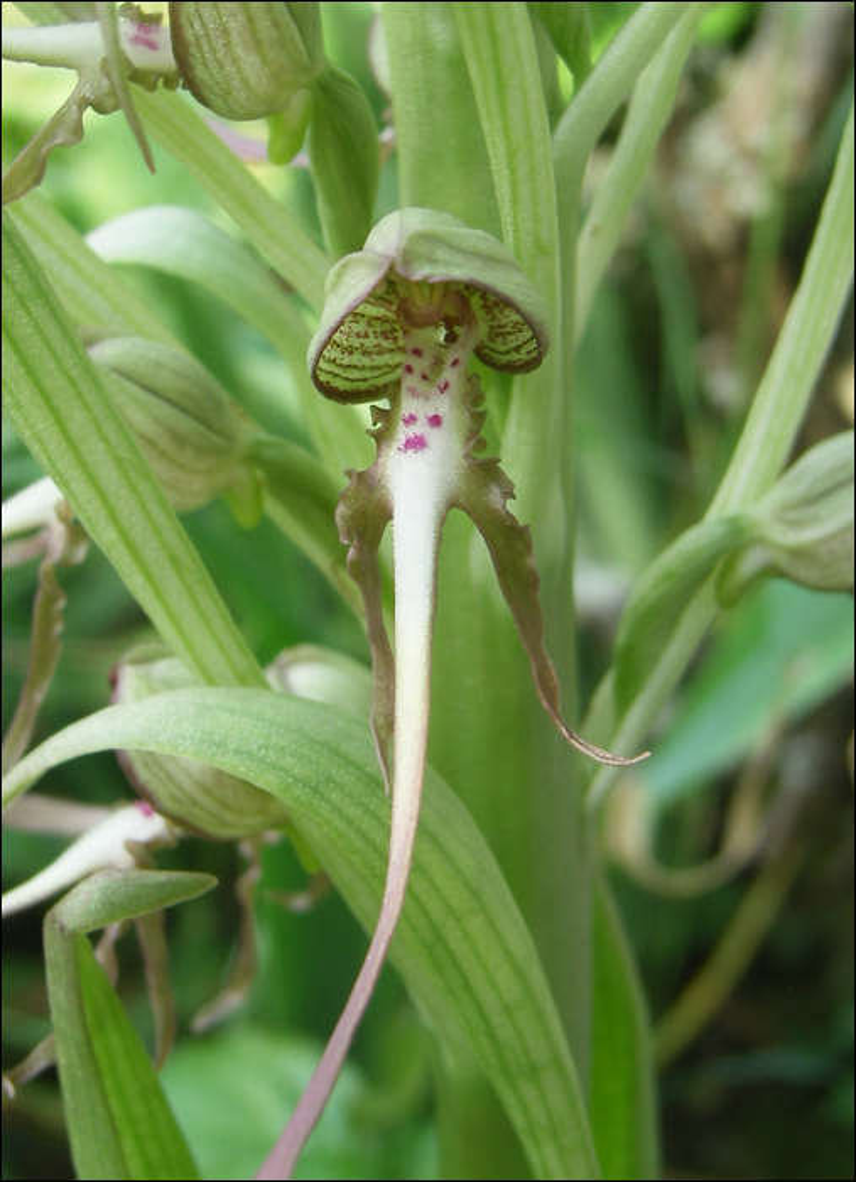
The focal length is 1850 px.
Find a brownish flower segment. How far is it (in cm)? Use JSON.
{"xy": [414, 487], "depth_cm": 8.9}
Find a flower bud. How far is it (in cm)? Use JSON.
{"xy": [183, 775], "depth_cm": 10.4}
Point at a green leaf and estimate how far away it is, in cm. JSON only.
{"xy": [108, 1035], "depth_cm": 10.4}
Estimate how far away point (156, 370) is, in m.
0.104
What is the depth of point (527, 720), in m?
0.104
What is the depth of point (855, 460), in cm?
10.9
